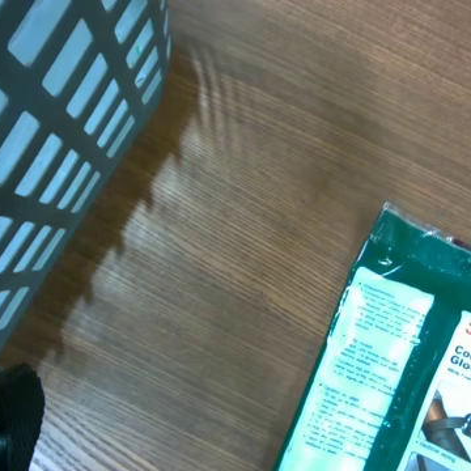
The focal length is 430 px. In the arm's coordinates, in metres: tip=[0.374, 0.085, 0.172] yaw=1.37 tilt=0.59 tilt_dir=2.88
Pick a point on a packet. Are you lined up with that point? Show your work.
Packet: pixel (444, 312)
Spot straight below the gripper: (252, 326)
Gap right in the picture ~ 0.122 m
Gap up in the picture ~ 0.009 m
Picture right, in the arm's axes = (cos(yaw), sin(yaw)) = (cos(1.37), sin(1.37)) = (0.199, 0.980)
Picture up, in the arm's axes = (-sin(yaw), cos(yaw)) = (-0.980, 0.199)
Move = gap right * picture right + gap up * picture up = 0.122 * (0.199, 0.980) + 0.009 * (-0.980, 0.199) = (0.015, 0.121) m
Goal = tip + move = (0.374, 0.085) + (0.015, 0.121) = (0.389, 0.206) m
Distance to move = sqrt(0.015**2 + 0.121**2) = 0.122 m
Lined up (within 0.02 m)? 0.122 >= 0.02, so no
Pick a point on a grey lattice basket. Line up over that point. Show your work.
Grey lattice basket: pixel (3, 89)
Spot straight below the gripper: (252, 326)
Gap right in the picture ~ -0.075 m
Gap up in the picture ~ 0.079 m
Picture right, in the arm's axes = (cos(yaw), sin(yaw)) = (cos(1.37), sin(1.37)) = (0.199, 0.980)
Picture up, in the arm's axes = (-sin(yaw), cos(yaw)) = (-0.980, 0.199)
Move = gap right * picture right + gap up * picture up = -0.075 * (0.199, 0.980) + 0.079 * (-0.980, 0.199) = (-0.092, -0.058) m
Goal = tip + move = (0.374, 0.085) + (-0.092, -0.058) = (0.282, 0.027) m
Distance to move = sqrt((-0.092)**2 + (-0.058)**2) = 0.109 m
Lined up already (within 0.02 m)? 0.109 >= 0.02, so no
